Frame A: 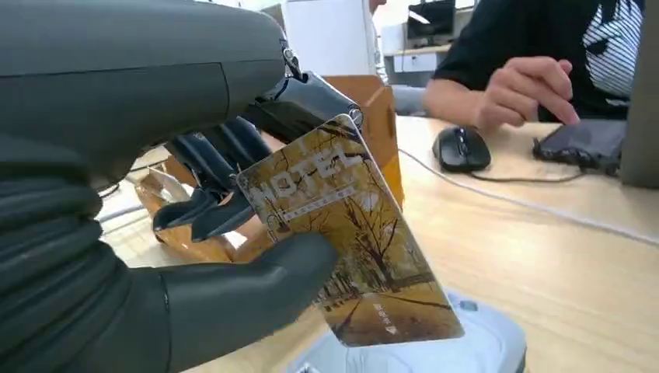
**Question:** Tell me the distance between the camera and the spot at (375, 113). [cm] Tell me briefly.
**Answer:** 24.4 cm, roughly.

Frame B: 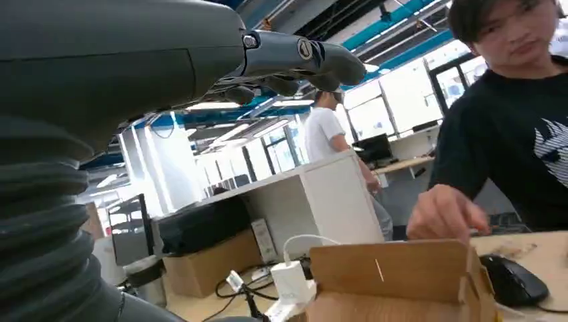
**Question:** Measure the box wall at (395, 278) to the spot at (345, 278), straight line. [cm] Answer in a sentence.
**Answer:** That's roughly 6.5 cm.

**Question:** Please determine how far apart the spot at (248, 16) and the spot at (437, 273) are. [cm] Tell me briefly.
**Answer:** Roughly 306.0 cm.

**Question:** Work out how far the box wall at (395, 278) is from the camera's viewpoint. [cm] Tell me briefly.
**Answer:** Approximately 30.9 cm.

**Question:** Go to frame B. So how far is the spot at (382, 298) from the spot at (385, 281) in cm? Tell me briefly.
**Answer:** Around 2.2 cm, point to point.

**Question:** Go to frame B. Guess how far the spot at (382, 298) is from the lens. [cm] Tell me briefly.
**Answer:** Roughly 32.2 cm.

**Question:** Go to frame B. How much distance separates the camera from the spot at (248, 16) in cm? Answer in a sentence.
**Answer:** The camera is 285.0 cm from the spot at (248, 16).

